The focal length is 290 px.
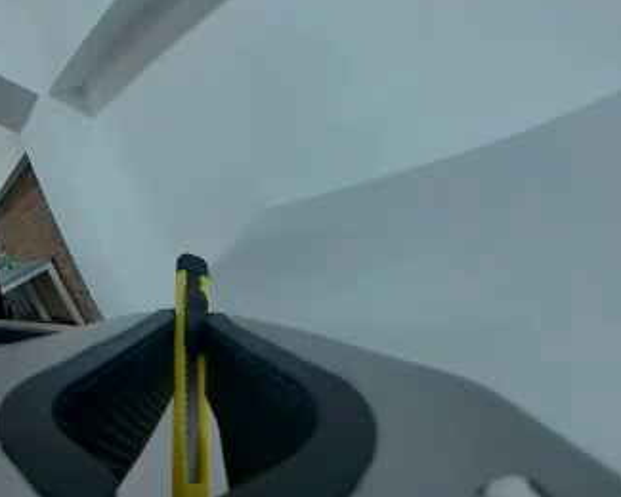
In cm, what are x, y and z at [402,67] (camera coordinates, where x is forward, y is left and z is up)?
(56.6, -22.1, 36.6)

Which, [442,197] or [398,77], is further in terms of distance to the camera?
[398,77]

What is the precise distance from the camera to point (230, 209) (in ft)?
2.90

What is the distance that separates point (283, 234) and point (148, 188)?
0.66m

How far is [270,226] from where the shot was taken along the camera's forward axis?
2.328 ft

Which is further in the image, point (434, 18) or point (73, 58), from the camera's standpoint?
point (73, 58)

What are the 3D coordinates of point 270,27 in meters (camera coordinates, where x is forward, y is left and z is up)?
(0.572, 0.062, 0.527)

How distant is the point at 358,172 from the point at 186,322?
0.66 metres

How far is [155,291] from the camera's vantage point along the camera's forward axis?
119.7 centimetres

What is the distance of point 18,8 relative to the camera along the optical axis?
49.1cm

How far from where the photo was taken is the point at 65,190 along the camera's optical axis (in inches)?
35.09

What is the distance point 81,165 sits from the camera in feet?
2.78

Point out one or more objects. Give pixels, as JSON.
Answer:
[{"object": "slim yellow utility knife", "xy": [190, 398]}]

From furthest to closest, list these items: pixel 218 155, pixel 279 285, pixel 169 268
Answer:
1. pixel 169 268
2. pixel 218 155
3. pixel 279 285

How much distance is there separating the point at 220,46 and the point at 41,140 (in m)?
0.93

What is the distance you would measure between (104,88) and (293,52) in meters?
0.77

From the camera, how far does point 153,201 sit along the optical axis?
0.98 metres

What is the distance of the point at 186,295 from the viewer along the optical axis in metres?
0.12
